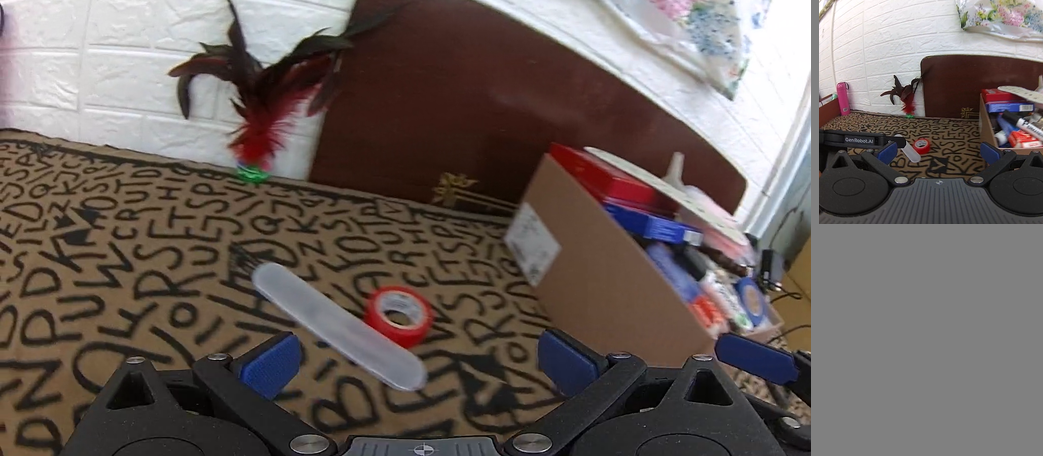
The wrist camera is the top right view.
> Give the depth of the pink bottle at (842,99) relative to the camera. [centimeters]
63 cm
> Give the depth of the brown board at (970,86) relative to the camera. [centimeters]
46 cm
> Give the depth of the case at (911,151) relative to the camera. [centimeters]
34 cm
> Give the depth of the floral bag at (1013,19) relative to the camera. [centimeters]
29 cm
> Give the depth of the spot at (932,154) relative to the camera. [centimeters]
33 cm
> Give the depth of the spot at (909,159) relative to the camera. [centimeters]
32 cm
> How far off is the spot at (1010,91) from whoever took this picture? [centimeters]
28 cm
